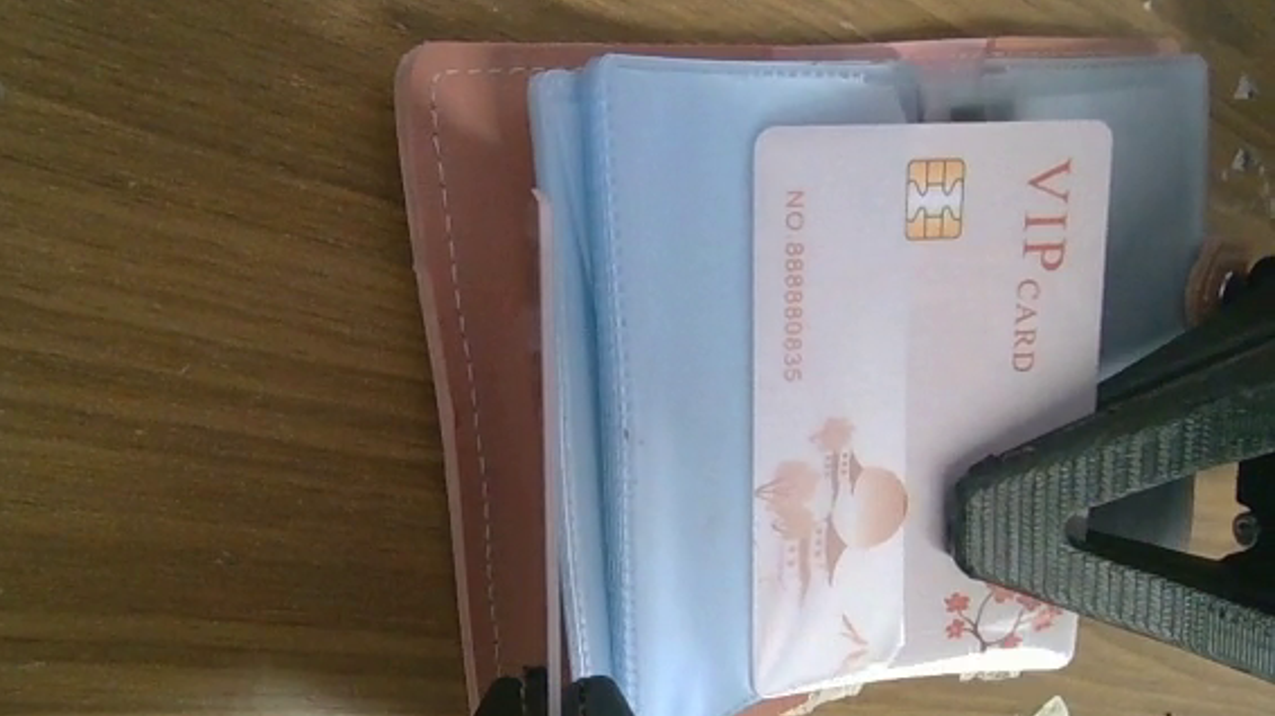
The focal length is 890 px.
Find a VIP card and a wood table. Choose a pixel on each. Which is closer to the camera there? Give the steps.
VIP card: at (935, 293), depth ≈ 12.8 cm
Wood table: at (129, 431), depth ≈ 9.7 cm
Comparison: 9.7 < 12.8
Closer to the camera: wood table
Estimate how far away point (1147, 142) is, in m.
0.153
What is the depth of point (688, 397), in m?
0.116
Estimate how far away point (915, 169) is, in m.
0.124
